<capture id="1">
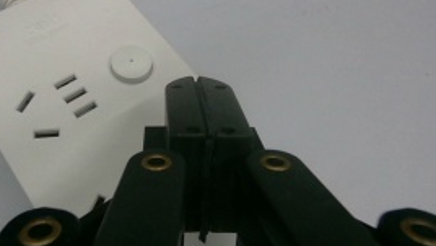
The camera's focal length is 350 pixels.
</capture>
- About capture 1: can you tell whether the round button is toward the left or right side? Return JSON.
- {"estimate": "left"}
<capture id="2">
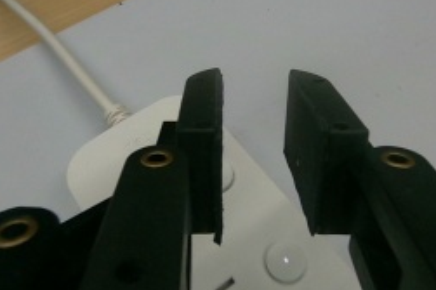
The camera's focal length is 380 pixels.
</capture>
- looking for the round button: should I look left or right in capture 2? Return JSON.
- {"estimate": "right"}
